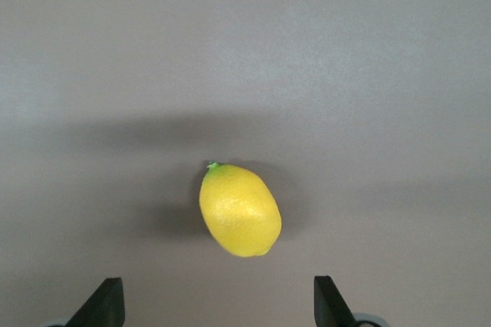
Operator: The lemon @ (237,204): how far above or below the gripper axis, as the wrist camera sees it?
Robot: up by 13 mm
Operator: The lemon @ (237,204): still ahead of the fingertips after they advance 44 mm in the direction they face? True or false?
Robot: true
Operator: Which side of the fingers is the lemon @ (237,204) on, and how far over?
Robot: right by 9 mm
